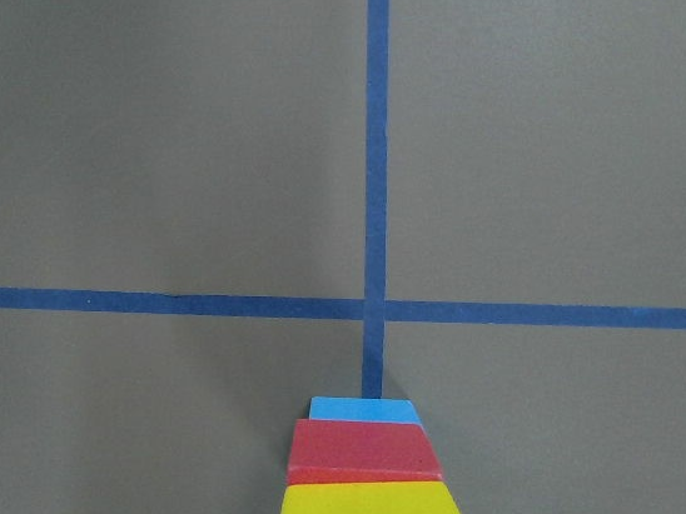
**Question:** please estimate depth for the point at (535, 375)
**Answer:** Around 280 mm.

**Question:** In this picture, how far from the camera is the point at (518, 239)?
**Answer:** Around 277 mm.

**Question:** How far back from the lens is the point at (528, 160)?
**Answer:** Around 275 mm.

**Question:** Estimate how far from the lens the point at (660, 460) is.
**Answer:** Around 282 mm.

